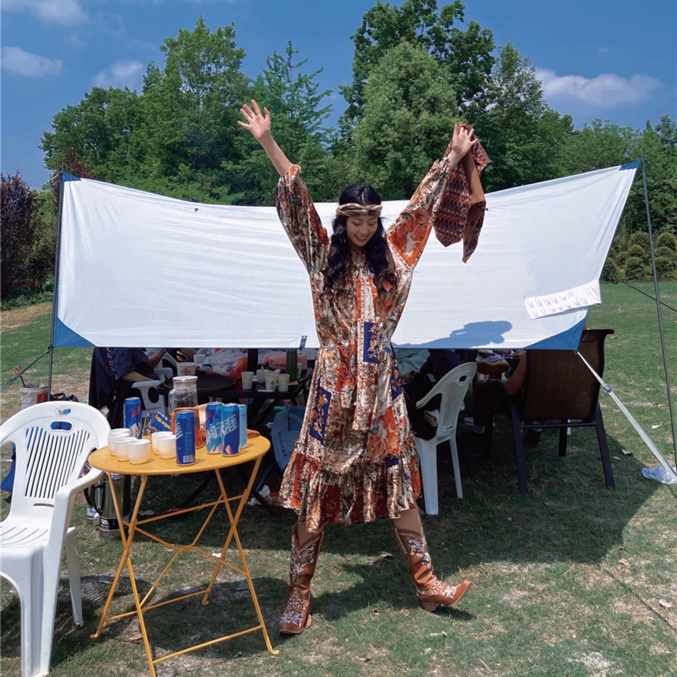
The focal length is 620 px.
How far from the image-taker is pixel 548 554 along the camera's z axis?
3383mm

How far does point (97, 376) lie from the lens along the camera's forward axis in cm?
414

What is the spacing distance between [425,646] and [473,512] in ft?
4.87

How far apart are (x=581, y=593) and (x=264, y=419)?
254 centimetres

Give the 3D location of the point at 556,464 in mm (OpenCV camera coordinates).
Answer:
(1678, 967, 4785)

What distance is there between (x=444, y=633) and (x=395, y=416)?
0.94 meters

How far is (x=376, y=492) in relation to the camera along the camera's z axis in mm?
2660

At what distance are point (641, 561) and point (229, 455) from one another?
2.32 m

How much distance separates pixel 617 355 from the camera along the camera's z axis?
9.11 metres

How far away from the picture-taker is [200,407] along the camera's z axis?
2713 mm

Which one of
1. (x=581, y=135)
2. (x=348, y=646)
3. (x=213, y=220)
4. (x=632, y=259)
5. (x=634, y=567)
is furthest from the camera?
(x=581, y=135)

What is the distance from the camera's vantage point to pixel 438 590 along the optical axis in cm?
274

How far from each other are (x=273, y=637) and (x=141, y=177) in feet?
103

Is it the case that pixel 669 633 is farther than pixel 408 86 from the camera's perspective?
No

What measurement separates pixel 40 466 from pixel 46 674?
87 cm

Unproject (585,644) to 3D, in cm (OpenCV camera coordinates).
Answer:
(102, 126, 255)

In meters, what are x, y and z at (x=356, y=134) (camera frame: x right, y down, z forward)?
(0.71, -7.90, 24.08)

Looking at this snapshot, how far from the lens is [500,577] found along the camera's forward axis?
3.14 meters

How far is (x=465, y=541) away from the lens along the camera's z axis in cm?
354

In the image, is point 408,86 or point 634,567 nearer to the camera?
point 634,567

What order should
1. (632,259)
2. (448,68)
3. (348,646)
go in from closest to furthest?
(348,646), (632,259), (448,68)

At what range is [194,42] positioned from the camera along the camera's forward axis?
108 ft

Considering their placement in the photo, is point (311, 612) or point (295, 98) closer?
point (311, 612)
